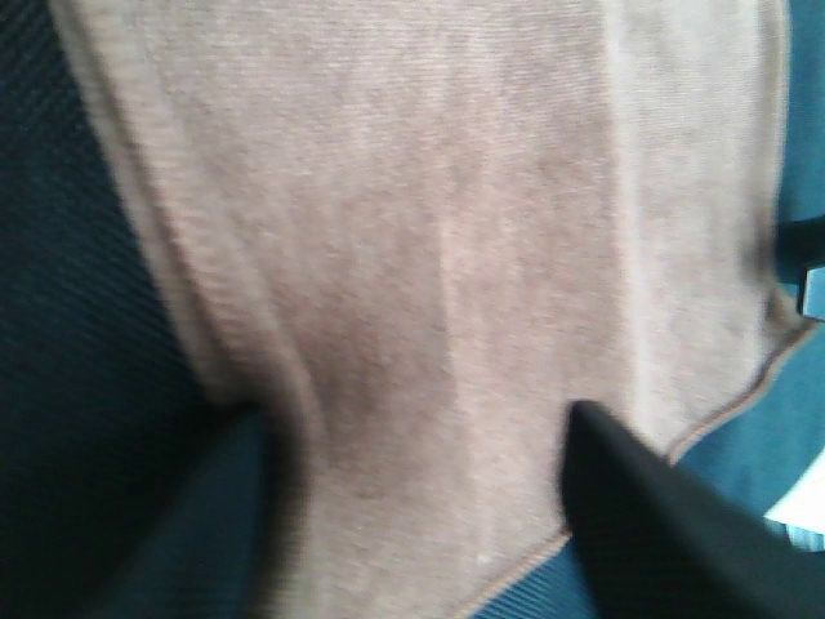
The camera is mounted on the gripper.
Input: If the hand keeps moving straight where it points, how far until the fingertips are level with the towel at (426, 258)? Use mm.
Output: about 33 mm
